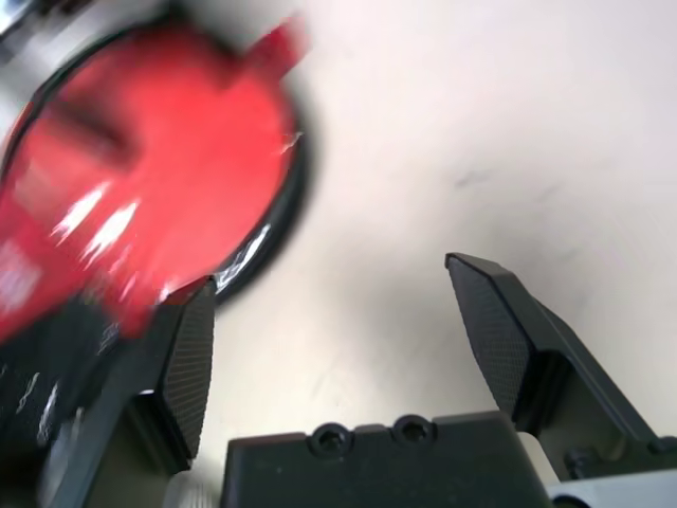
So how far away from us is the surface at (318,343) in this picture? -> 0.269m.
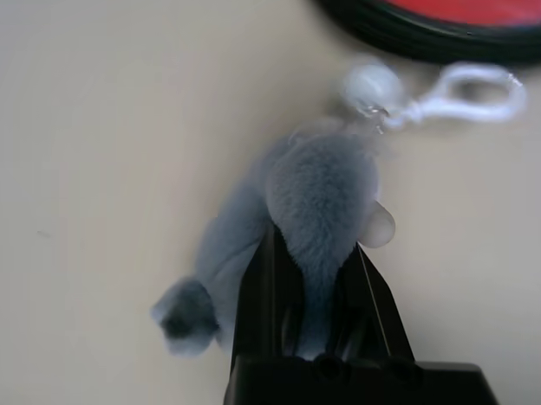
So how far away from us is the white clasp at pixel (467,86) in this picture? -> 0.151m.
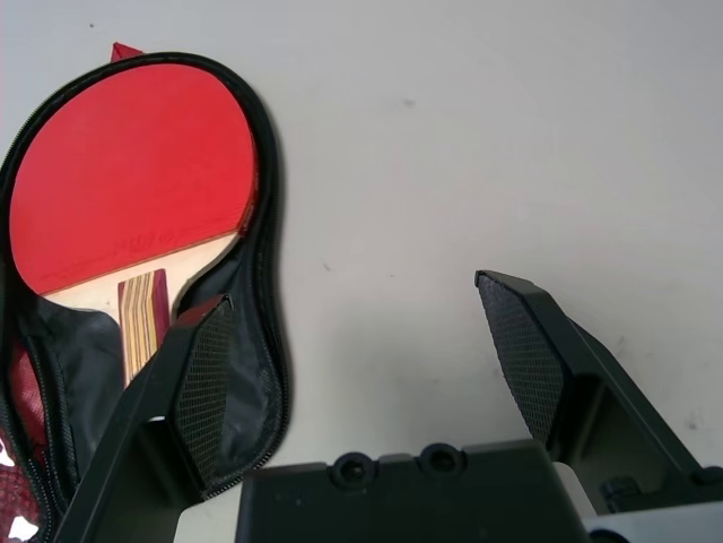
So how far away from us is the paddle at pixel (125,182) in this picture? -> 0.252m.
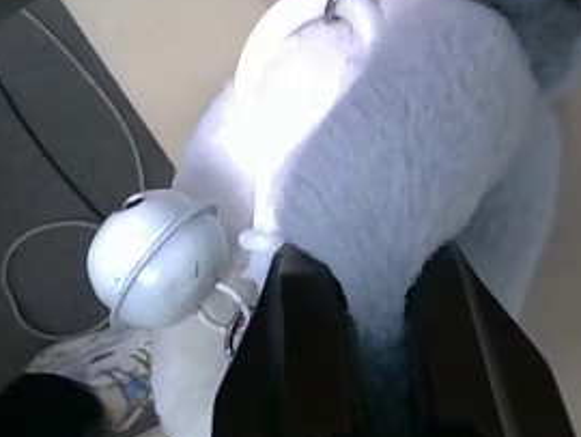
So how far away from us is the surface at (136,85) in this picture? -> 0.175m.
